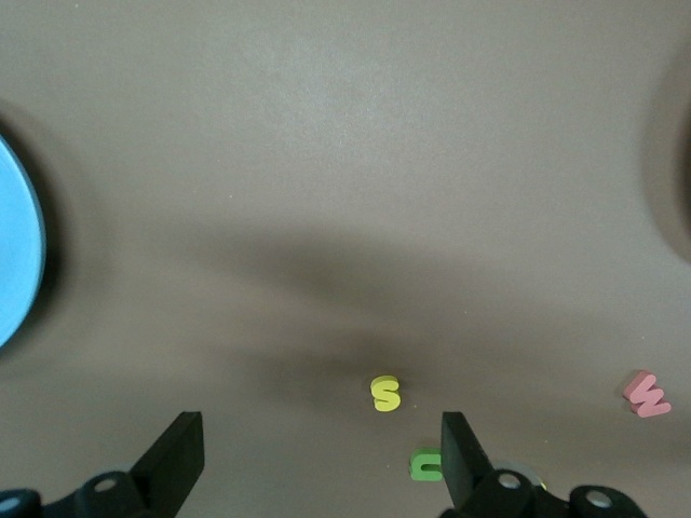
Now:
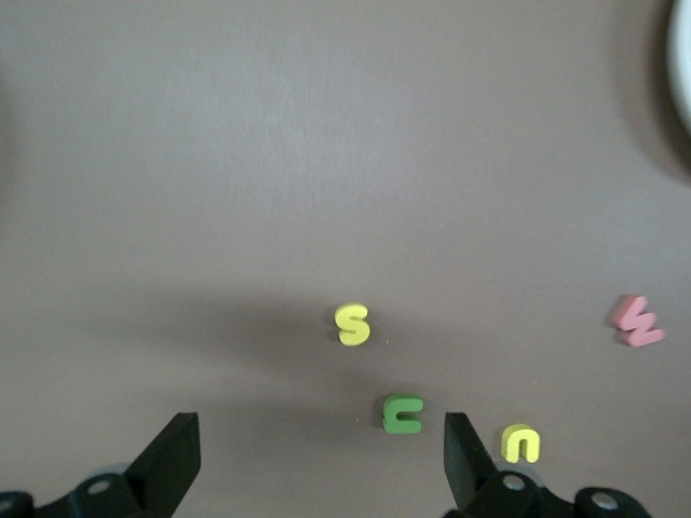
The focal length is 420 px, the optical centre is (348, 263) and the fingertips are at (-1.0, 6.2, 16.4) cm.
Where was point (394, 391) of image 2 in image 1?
[420, 445]
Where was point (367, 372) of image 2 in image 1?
[397, 431]
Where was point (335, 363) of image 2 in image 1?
[369, 422]
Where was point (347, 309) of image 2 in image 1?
[381, 383]
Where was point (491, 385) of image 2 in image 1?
[506, 443]
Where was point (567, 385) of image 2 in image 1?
[576, 446]
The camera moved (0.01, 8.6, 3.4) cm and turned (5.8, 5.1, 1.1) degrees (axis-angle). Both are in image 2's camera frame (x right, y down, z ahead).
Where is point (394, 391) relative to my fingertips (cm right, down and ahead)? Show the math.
In image 1: (420, 445)
Lens distortion: small
With the camera's turn undone = (420, 445) rotated by (-5.8, -5.1, -1.1) degrees = (389, 494)
Shift in y = 494 - 391 = 103 px
Pixels from centre = 494 - 263 = 231 px
Depth = (focal length * move down - pixels from centre * move ahead) / shift = (420 * 8.6 - 231 * 3.4) / 103 = (3612 - 785.4) / 103 = 2826.6 / 103 = 27.4 cm
Right of the camera = (x - centre x) * depth / focal length = (394 - 348) * 27.4 / 420 = 3.0 cm
Down from the camera = (y - centre y) * depth / focal length = (391 - 263) * 27.4 / 420 = 8.4 cm
From the fingertips = (right, down, depth) - fingertips = (3.0, 8.4, 27.4) - (-1.0, 6.2, 16.4) = (4.0, 2.2, 11.0) cm
Between the fingers? no
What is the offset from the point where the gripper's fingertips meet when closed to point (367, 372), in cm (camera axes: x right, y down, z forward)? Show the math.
In image 1: (397, 431)
Lens distortion: small
With the camera's turn undone = (397, 431) rotated by (-5.8, -5.1, -1.1) degrees = (365, 481)
Shift in y = 481 - 372 = 109 px
Pixels from centre = 481 - 263 = 218 px
Depth = (focal length * move down - pixels from centre * move ahead) / shift = (420 * 8.6 - 218 * 3.4) / 109 = (3612 - 741.2) / 109 = 2870.8 / 109 = 26.3 cm
Right of the camera = (x - centre x) * depth / focal length = (367 - 348) * 26.3 / 420 = 1.2 cm
Down from the camera = (y - centre y) * depth / focal length = (372 - 263) * 26.3 / 420 = 6.8 cm
From the fingertips = (right, down, depth) - fingertips = (1.2, 6.8, 26.3) - (-1.0, 6.2, 16.4) = (2.2, 0.6, 9.9) cm
Between the fingers? no
